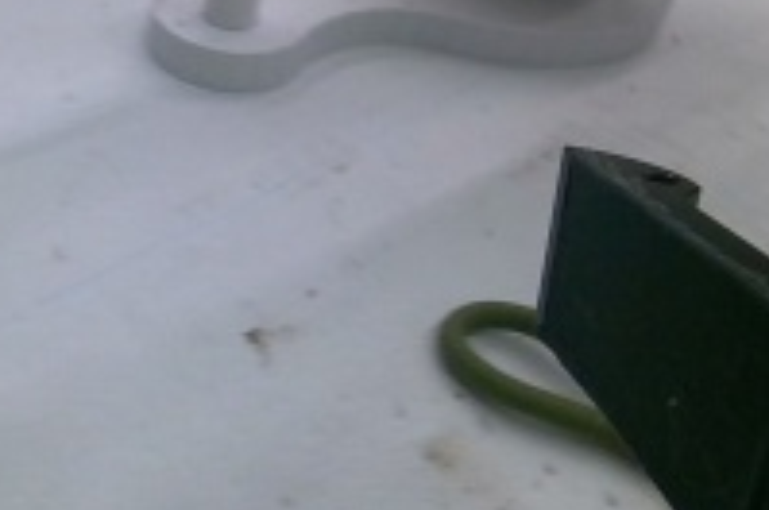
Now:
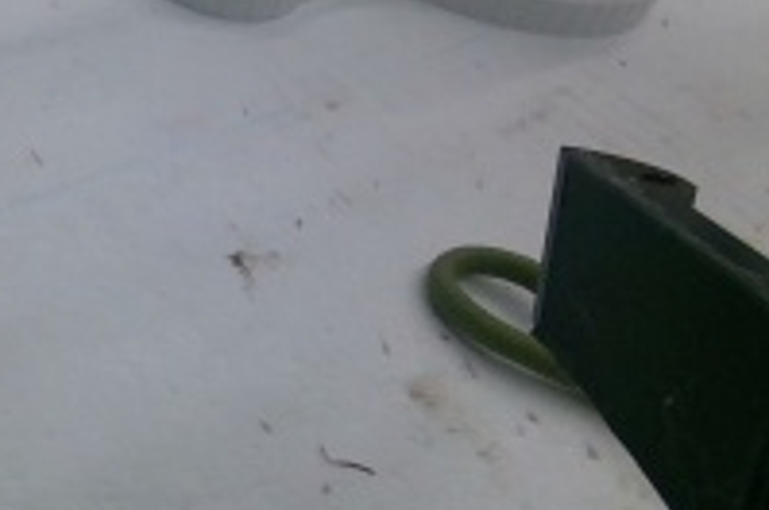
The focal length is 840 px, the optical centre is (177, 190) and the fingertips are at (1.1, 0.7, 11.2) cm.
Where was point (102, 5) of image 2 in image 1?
[115, 93]
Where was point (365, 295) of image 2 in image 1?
[378, 360]
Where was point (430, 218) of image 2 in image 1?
[441, 274]
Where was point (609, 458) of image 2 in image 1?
[628, 505]
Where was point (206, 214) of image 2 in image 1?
[222, 293]
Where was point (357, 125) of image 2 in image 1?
[366, 186]
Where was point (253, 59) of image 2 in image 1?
[261, 130]
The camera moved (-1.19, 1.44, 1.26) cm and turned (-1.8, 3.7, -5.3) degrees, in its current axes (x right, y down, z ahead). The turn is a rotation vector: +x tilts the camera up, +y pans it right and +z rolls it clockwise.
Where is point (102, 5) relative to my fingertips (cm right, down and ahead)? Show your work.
Match in image 1: (115, 93)
Lens distortion: small
With the camera's turn undone = (115, 93) rotated by (1.8, -3.7, 5.3) degrees = (70, 58)
Shift in y = 58 - 5 = 53 px
Pixels from centre = 58 - 190 = -132 px
Depth = (focal length * move down - pixels from centre * move ahead) / shift = (840 * 1.44 - (-132) * 1.26) / 53 = (1209.6 - (-166.32)) / 53 = 1375.92 / 53 = 26.0 cm
Right of the camera = (x - centre x) * depth / focal length = (102 - 177) * 26.0 / 840 = -2.3 cm
Down from the camera = (y - centre y) * depth / focal length = (5 - 190) * 26.0 / 840 = -5.7 cm
From the fingertips = (right, down, depth) - fingertips = (-2.3, -5.7, 26.0) - (1.1, 0.7, 11.2) = (-3.4, -6.4, 14.8) cm
Between the fingers? no
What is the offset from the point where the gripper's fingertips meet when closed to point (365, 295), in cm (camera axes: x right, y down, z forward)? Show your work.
Match in image 1: (378, 360)
Lens distortion: small
With the camera's turn undone = (378, 360) rotated by (1.8, -3.7, 5.3) degrees = (306, 346)
Shift in x = 306 - 365 = -59 px
Pixels from centre = 306 - 177 = 129 px
Depth = (focal length * move right - pixels from centre * move ahead) / shift = (840 * (-1.19) - 129 * 1.26) / (-59) = (-999.6 - 162.54) / (-59) = -1162.14 / (-59) = 19.7 cm
Right of the camera = (x - centre x) * depth / focal length = (365 - 177) * 19.7 / 840 = 4.4 cm
Down from the camera = (y - centre y) * depth / focal length = (295 - 190) * 19.7 / 840 = 2.5 cm
From the fingertips = (right, down, depth) - fingertips = (4.4, 2.5, 19.7) - (1.1, 0.7, 11.2) = (3.3, 1.8, 8.5) cm
Between the fingers? no
